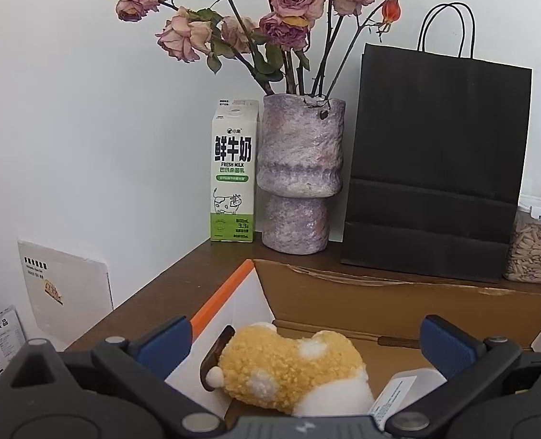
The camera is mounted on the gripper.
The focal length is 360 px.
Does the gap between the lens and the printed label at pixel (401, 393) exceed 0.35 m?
no
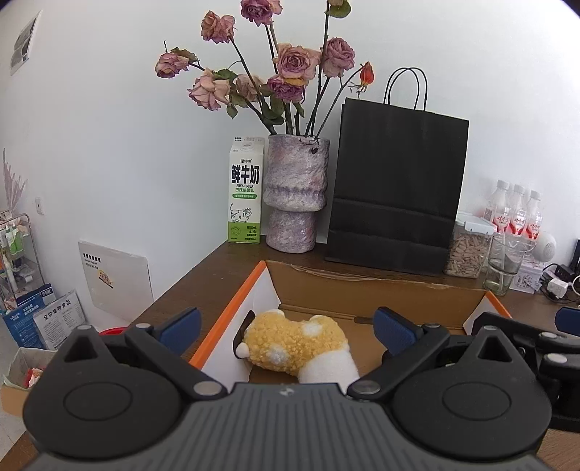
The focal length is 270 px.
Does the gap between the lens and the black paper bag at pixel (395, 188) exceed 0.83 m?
no
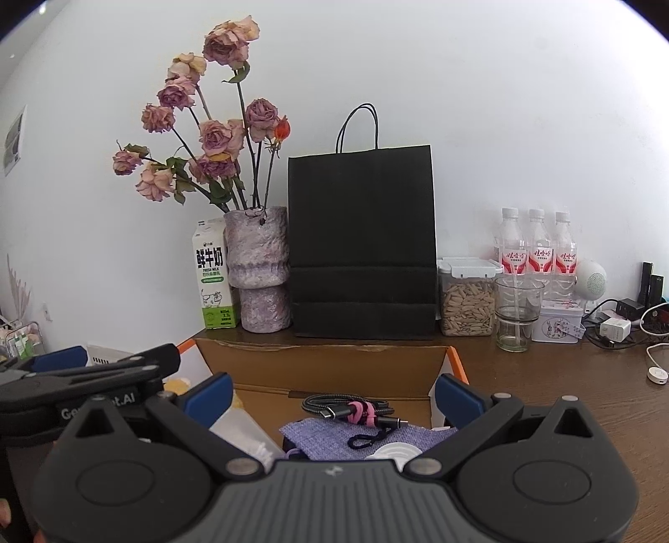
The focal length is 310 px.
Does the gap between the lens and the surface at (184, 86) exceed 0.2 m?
yes
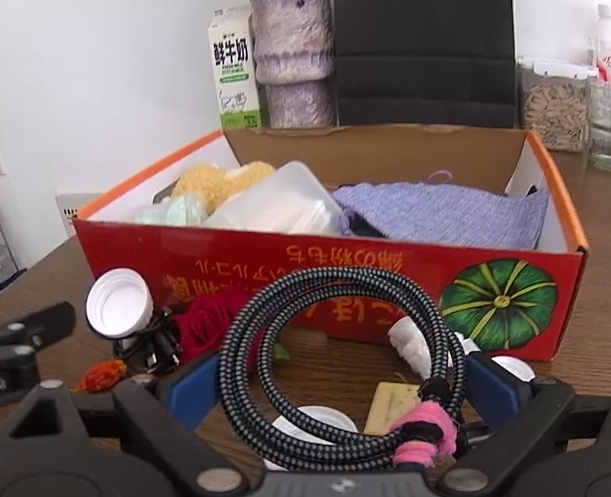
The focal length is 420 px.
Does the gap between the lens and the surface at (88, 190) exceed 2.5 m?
no
